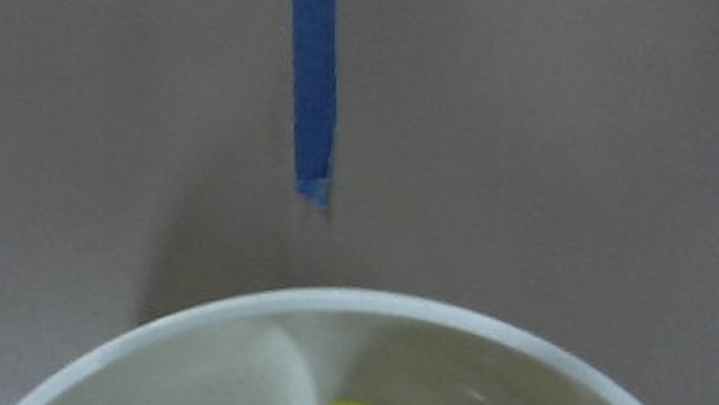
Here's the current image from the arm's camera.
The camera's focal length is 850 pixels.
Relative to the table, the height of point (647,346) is 0 millimetres.
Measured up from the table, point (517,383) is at 19 millimetres.
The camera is 200 millimetres above the table.
